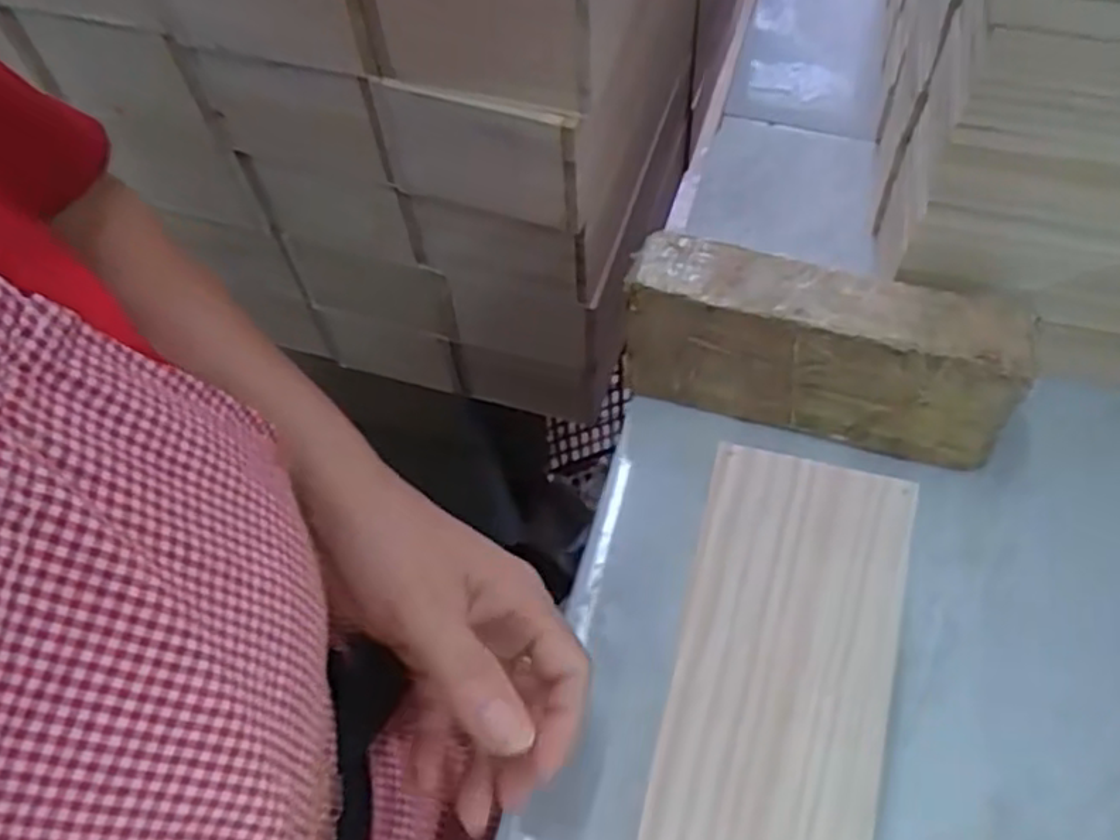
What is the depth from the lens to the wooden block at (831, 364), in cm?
48.4
